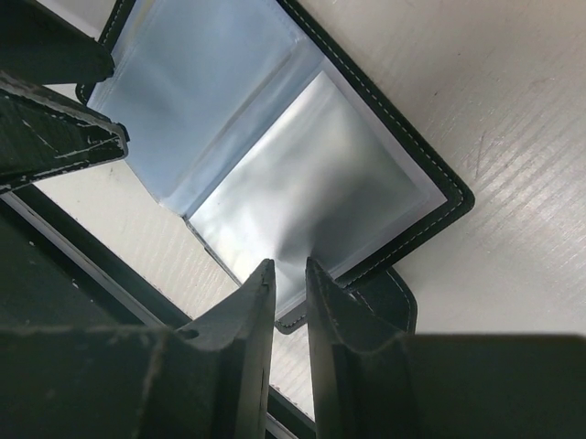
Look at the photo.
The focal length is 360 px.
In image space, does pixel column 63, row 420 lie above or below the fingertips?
Below.
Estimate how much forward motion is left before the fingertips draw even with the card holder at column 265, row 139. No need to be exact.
Approximately 3 cm.
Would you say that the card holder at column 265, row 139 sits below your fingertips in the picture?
No.
